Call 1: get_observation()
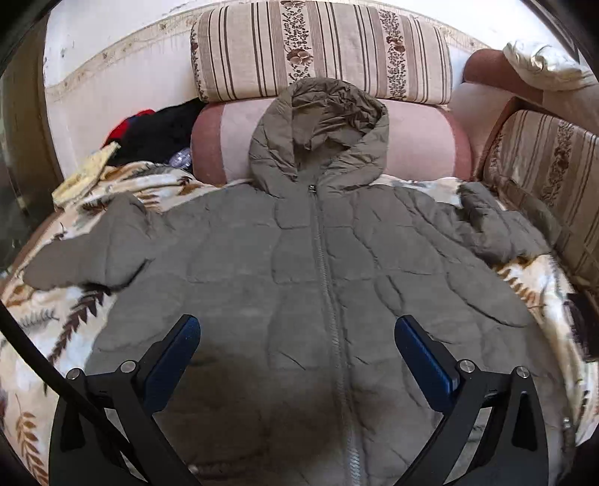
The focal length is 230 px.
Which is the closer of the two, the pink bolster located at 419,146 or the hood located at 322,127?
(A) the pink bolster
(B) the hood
(B)
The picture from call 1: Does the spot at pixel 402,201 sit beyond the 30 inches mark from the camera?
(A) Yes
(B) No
(B)
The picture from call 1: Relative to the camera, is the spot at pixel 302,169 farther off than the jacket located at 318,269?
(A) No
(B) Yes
(B)
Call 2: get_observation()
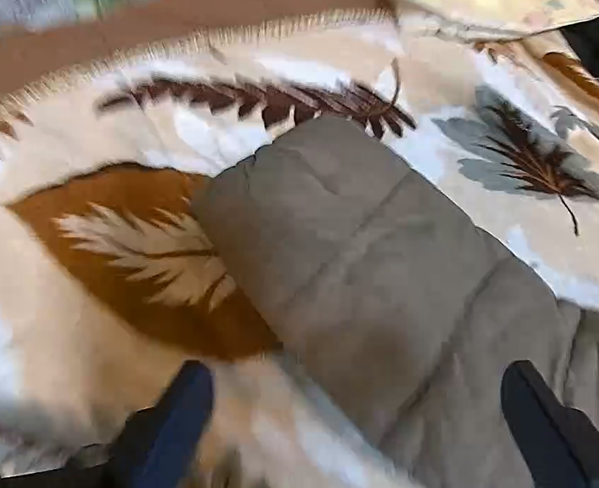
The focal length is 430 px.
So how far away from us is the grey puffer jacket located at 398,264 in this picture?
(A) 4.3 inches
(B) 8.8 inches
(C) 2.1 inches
(B)
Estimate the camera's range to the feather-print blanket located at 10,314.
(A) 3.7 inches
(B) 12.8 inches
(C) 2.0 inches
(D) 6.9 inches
(D)
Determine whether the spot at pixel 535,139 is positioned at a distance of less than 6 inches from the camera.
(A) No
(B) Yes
(A)
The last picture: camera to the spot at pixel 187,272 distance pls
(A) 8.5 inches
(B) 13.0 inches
(A)
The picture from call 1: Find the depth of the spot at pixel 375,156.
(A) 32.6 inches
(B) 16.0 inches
(B)
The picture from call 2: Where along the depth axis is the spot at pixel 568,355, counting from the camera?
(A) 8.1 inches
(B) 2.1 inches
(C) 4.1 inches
(A)
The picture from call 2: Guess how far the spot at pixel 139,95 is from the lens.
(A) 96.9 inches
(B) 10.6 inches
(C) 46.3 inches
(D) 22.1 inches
(B)
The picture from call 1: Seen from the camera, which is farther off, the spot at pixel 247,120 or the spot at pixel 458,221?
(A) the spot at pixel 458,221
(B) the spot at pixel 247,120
(B)
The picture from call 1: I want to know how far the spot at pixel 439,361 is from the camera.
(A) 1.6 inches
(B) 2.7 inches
(B)
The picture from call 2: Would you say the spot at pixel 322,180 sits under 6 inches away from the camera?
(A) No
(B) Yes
(A)
